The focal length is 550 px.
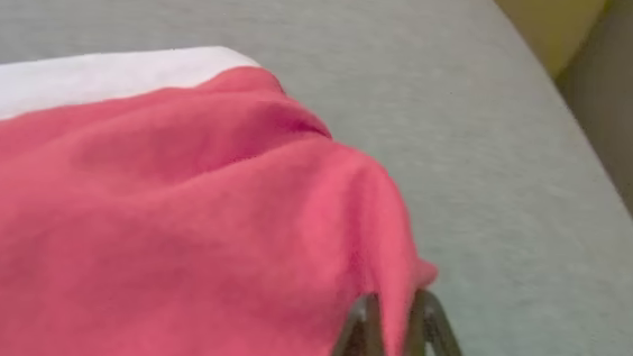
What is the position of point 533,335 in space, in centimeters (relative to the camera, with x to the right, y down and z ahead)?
(6.7, 4.8, 15.9)

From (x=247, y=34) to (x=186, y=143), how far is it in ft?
0.27

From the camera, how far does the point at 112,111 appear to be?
19.2 centimetres

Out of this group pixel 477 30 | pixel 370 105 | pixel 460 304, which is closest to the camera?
pixel 460 304

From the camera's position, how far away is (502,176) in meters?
0.20

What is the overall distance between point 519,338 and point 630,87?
466 millimetres

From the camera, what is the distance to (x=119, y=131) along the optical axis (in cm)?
17.1

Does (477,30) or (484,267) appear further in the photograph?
(477,30)

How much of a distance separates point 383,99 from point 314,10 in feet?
0.20

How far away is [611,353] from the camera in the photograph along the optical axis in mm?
159

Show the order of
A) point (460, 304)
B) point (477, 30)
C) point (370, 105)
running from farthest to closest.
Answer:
point (477, 30), point (370, 105), point (460, 304)

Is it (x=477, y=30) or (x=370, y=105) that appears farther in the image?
(x=477, y=30)

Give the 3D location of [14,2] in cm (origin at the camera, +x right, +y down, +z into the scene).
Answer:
(-11.6, -6.7, 24.2)

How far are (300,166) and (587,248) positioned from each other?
0.355 ft

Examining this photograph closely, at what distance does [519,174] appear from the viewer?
205 millimetres

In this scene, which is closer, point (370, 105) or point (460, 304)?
point (460, 304)

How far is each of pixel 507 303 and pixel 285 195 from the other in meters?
0.08

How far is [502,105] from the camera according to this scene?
233 millimetres

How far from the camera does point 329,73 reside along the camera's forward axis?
0.23m

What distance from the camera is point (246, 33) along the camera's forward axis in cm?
24.0

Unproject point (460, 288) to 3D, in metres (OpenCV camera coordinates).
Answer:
(0.045, 0.034, 0.167)

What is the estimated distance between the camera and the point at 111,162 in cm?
16.8
